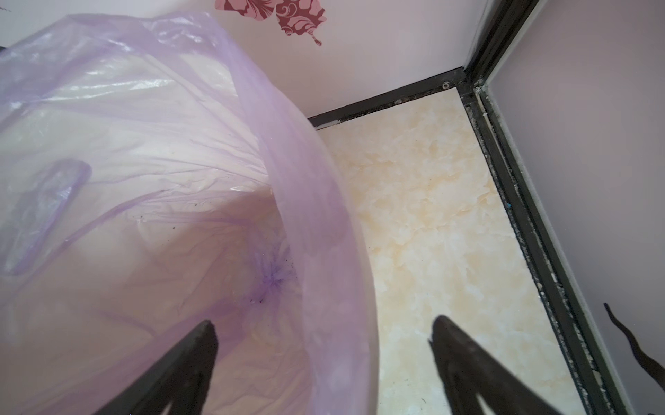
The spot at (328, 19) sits 0.318 meters from the camera.
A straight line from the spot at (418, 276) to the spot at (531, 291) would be 0.144 meters long.
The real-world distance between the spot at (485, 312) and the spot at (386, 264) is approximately 0.141 meters.
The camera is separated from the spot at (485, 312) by 0.320 meters.
